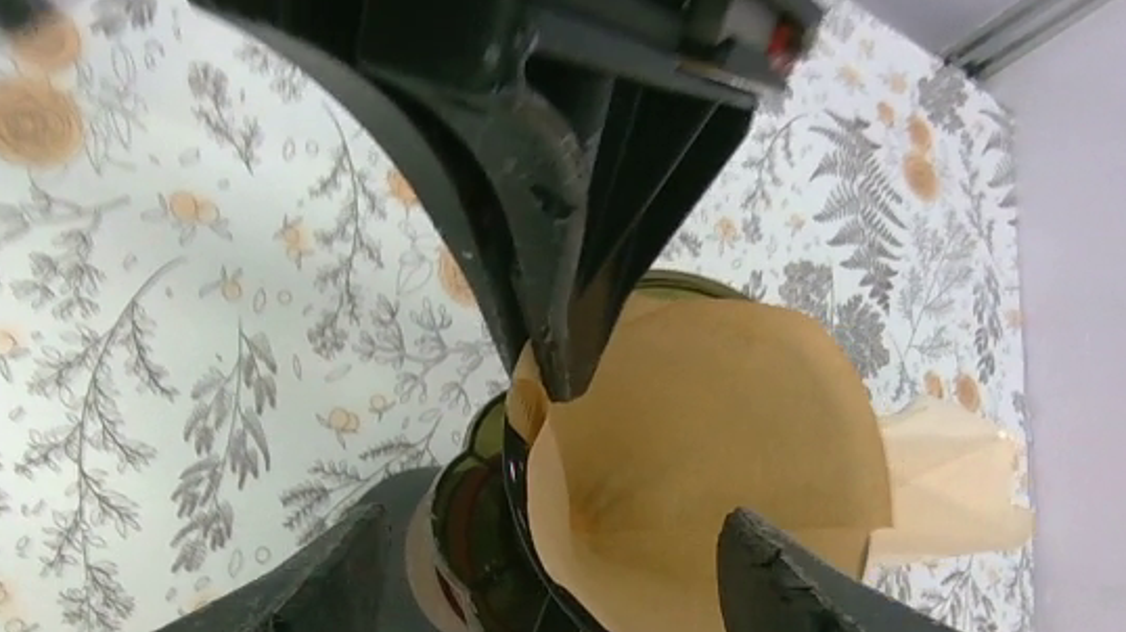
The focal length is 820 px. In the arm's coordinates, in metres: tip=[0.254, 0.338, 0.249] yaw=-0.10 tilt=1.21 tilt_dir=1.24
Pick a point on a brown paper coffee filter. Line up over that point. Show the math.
Brown paper coffee filter: pixel (723, 407)
Going straight down, the gripper lands at: (275, 600)
Gap right in the picture ≈ 0.069 m
Gap up in the picture ≈ 0.040 m
Picture right, in the arm's axes = (cos(yaw), sin(yaw)) = (cos(-0.10), sin(-0.10)) = (0.995, -0.100)
Picture up, in the arm's axes = (-sin(yaw), cos(yaw)) = (0.100, 0.995)
Move = gap right × picture right + gap up × picture up = 0.069 × (0.995, -0.100) + 0.040 × (0.100, 0.995) = (0.073, 0.033) m
Goal = tip + move = (0.254, 0.338) + (0.073, 0.033) = (0.327, 0.371) m
Distance to move = √(0.073² + 0.033²) = 0.080 m
Lined up before the move (within 0.02 m)? 0.080 ≥ 0.02, so no
